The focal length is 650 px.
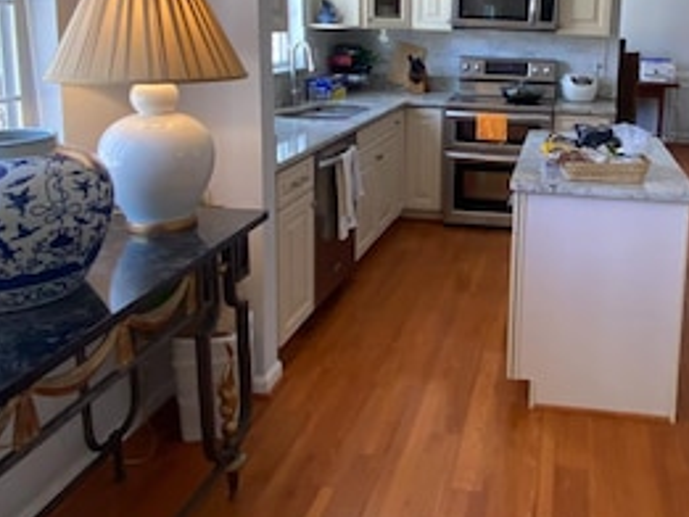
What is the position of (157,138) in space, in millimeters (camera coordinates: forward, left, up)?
(1887, 478, 349)

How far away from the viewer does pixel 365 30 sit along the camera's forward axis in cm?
476

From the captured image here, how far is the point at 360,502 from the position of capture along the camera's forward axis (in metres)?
2.22

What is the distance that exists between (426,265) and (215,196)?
1.72m

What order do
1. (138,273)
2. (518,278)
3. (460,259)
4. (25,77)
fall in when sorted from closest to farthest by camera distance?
(138,273) < (25,77) < (518,278) < (460,259)

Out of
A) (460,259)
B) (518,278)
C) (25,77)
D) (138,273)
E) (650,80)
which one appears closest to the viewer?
(138,273)

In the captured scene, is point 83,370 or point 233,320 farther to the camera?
point 233,320

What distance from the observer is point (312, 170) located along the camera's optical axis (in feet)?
9.93

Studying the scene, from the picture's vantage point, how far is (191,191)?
1.96 m

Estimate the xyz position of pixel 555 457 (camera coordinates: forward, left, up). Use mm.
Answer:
(2321, -762, -672)

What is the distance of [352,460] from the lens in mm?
2408

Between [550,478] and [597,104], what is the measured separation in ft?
9.46

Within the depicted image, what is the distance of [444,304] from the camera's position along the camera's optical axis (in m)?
3.46

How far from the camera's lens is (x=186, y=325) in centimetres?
200

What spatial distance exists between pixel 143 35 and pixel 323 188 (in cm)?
149

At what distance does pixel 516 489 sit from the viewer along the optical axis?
7.22ft

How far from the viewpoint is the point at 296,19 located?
415 cm

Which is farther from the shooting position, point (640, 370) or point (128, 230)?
point (640, 370)

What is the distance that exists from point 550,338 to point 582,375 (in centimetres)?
19

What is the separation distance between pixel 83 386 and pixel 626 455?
171 centimetres

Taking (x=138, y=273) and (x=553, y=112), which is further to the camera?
(x=553, y=112)

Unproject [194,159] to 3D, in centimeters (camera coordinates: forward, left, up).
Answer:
(193, 39, 30)

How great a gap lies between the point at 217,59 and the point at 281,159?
2.89 feet
